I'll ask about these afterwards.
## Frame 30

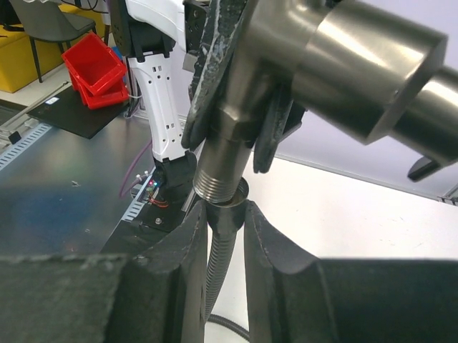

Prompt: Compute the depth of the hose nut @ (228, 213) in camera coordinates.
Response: 12.8 cm.

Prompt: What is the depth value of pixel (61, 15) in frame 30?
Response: 188.9 cm.

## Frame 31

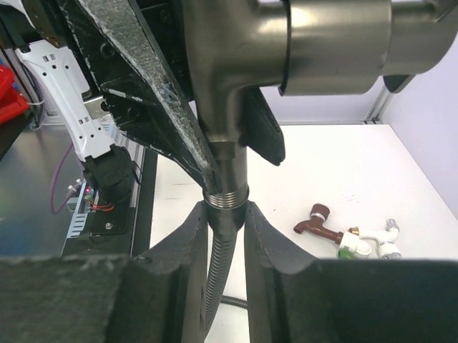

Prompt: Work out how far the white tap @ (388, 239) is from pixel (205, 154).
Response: 60.4 cm.

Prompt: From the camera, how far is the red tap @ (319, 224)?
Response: 58.6 cm.

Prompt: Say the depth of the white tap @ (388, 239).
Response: 57.2 cm.

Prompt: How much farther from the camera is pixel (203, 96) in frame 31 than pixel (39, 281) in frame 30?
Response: 5.2 cm.

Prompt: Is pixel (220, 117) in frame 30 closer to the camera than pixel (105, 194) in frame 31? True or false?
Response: True.

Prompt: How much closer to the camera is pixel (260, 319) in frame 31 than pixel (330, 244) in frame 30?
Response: 56.1 cm.

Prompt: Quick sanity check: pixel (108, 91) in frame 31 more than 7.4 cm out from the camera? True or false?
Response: True.

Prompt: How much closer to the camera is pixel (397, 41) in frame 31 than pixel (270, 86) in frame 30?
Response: 2.1 cm.

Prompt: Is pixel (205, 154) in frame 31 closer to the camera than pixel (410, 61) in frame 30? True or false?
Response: False.

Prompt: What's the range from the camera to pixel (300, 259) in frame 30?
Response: 7.6 cm.

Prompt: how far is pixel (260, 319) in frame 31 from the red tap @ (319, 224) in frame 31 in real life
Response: 54.0 cm.

